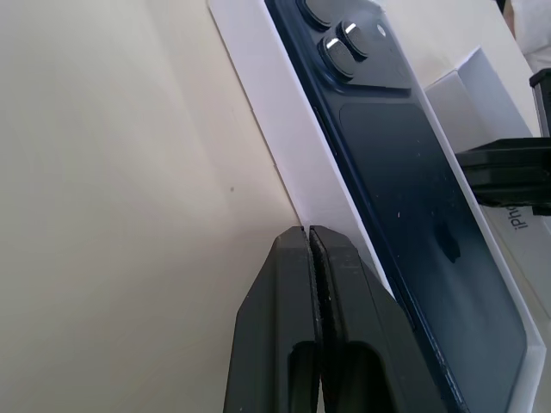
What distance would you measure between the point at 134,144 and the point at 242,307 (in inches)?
2.01

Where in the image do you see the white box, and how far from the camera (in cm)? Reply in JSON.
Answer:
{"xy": [287, 156], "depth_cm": 10.4}

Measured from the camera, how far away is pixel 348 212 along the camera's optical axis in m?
0.093

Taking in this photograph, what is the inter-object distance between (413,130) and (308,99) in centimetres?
5.3

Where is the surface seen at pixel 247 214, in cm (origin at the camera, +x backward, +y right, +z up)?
(-10.0, -0.8, -0.1)

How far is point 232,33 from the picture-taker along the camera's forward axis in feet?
0.362

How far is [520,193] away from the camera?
6.51 inches

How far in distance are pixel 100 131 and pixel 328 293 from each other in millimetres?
66

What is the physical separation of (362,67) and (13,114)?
0.103 metres

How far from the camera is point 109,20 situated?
0.311ft

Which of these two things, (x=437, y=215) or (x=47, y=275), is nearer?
(x=47, y=275)

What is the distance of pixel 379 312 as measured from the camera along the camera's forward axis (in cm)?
6.3

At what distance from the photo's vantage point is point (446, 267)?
107 millimetres

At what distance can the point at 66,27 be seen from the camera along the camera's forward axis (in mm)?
87

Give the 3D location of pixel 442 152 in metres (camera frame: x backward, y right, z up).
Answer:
(-0.142, 0.070, 0.024)

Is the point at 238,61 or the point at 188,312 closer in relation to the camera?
the point at 188,312

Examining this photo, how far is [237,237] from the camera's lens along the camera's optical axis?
95mm
